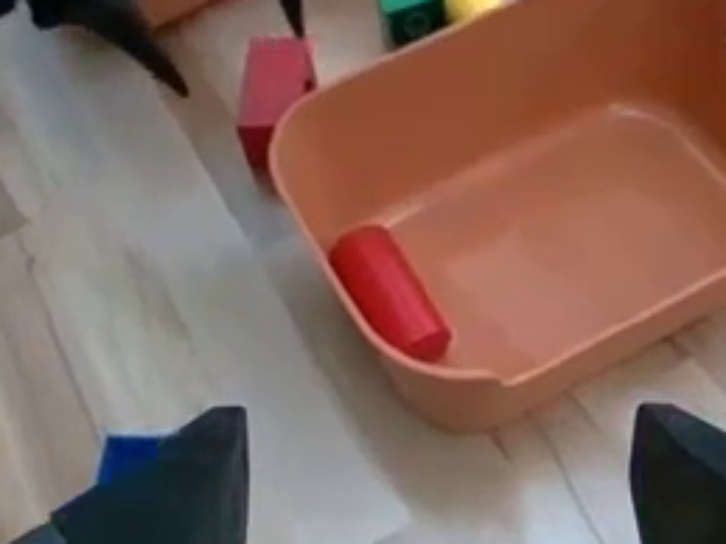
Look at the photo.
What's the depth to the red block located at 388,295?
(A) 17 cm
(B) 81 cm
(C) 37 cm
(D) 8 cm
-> (C) 37 cm
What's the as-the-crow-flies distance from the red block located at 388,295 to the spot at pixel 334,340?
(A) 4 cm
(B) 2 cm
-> (A) 4 cm
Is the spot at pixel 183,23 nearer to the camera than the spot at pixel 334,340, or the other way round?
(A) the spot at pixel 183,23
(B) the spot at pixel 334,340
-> (B) the spot at pixel 334,340
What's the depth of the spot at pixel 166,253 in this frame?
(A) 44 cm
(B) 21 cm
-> (A) 44 cm
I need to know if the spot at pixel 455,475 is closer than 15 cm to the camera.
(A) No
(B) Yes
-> (A) No
